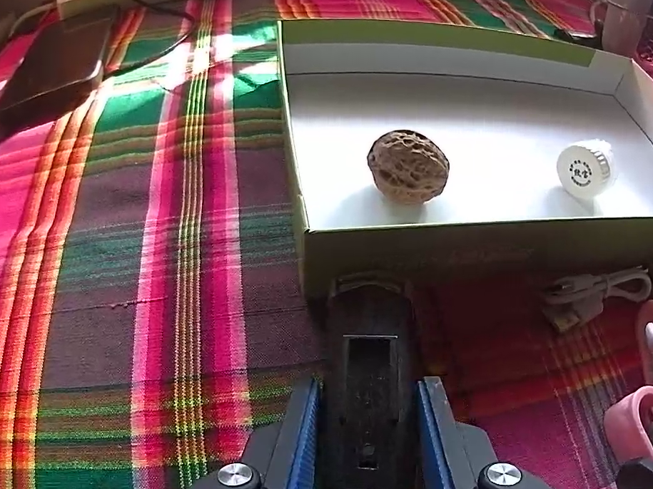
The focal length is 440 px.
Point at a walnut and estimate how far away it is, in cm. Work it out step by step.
Location: (407, 167)
Edge pixels: (391, 131), (426, 201)
Apparent span = √((426 − 391)² + (201 − 131)²) = 78 px
True span ≈ 3.0 cm
Distance = focal length × true span ÷ apparent span = 440 × 3.0 ÷ 78 = 16.9 cm
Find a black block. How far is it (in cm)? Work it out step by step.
Location: (368, 366)
Edge pixels: (323, 393), (414, 395)
Apparent span = √((414 − 323)² + (395 − 393)²) = 91 px
True span ≈ 2.4 cm
Distance = focal length × true span ÷ apparent span = 440 × 2.4 ÷ 91 = 11.6 cm
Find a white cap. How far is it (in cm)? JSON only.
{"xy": [581, 170], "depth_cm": 18.3}
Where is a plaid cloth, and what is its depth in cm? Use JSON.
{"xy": [117, 294], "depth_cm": 14.0}
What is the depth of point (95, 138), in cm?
18.4
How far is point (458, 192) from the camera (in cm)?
18.4
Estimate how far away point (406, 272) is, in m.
0.143
